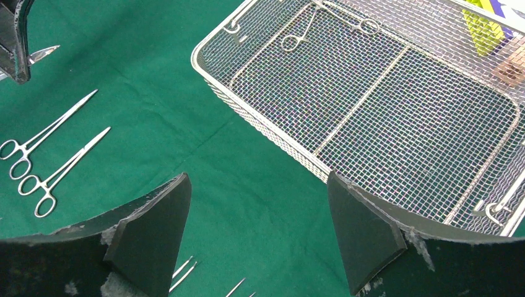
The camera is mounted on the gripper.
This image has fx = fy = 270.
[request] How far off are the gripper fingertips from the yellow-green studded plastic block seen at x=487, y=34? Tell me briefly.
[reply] approx 33.2cm
